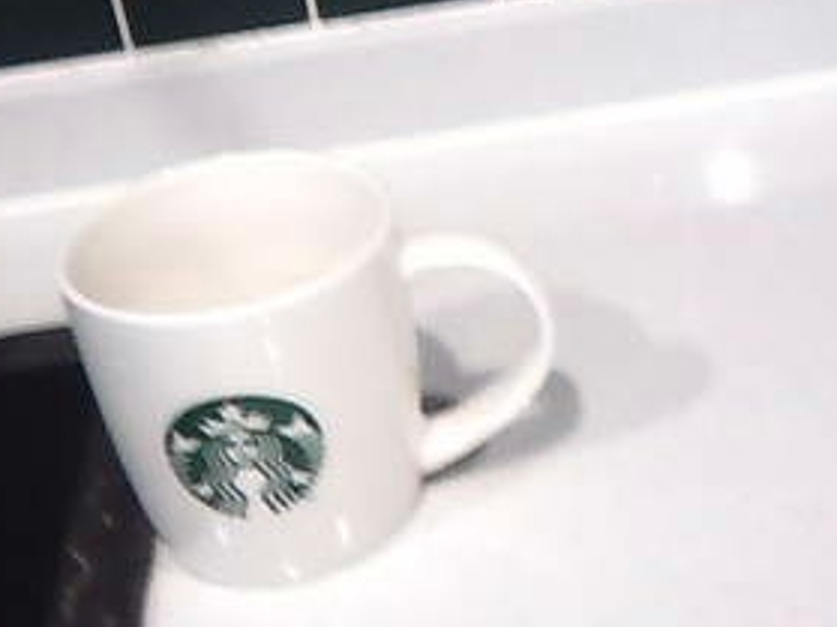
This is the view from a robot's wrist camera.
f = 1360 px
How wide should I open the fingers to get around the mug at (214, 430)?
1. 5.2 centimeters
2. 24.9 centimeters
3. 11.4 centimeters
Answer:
3
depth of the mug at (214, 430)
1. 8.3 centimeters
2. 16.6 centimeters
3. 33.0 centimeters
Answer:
3
